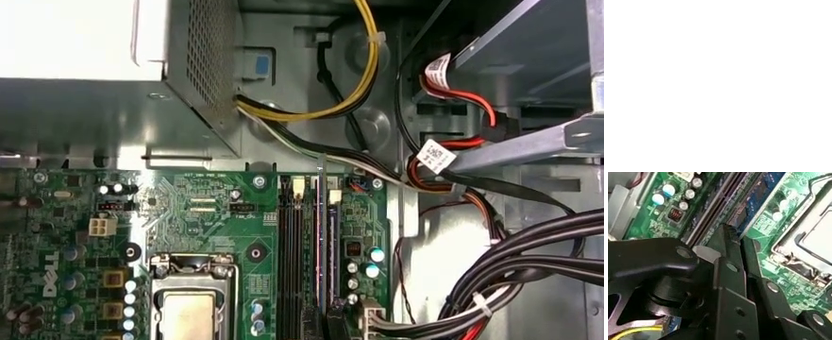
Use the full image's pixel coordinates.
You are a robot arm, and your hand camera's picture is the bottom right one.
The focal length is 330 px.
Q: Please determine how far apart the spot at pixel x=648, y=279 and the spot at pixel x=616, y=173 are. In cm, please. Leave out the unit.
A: 14.0
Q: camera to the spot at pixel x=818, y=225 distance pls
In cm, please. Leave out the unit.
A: 21.5
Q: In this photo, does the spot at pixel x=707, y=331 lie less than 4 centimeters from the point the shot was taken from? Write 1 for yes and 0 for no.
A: 0
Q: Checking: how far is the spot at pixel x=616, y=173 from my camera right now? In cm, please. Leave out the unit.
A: 22.2
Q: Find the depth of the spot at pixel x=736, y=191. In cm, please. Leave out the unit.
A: 20.1
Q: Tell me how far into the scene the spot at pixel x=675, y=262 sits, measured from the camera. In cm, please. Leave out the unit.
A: 11.1
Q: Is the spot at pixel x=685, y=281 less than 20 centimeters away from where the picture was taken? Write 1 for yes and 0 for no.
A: 1
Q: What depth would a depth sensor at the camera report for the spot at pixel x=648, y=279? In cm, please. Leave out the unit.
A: 10.6
